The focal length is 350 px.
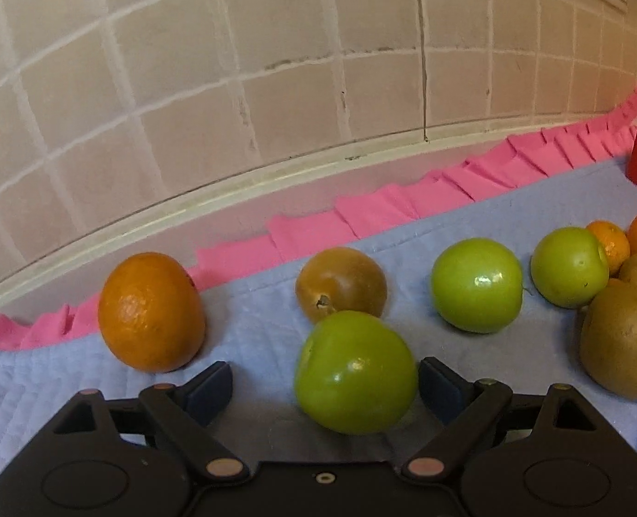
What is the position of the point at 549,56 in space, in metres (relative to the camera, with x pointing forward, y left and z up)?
(0.264, -0.243, 0.223)

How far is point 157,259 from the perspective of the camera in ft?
0.49

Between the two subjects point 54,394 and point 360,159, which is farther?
point 360,159

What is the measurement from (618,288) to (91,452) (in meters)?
0.20

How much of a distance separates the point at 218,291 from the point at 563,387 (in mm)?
174

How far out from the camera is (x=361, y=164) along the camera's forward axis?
0.884ft

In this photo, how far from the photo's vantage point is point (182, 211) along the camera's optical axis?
0.812ft

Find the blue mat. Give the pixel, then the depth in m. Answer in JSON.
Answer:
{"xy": [46, 400], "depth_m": 0.130}

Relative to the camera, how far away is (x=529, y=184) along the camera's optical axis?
249 millimetres

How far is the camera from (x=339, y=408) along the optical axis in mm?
114

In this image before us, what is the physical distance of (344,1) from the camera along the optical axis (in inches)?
7.70

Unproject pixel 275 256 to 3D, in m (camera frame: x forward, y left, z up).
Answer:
(0.216, 0.027, 0.001)

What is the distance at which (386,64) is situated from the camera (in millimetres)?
236

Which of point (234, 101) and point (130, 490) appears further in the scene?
point (234, 101)

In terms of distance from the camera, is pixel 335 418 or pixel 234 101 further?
pixel 234 101

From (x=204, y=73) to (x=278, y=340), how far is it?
176mm

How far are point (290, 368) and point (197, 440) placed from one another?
88 mm

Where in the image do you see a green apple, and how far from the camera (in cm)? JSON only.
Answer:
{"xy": [354, 371], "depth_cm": 11.5}

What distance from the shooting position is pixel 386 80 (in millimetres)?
244
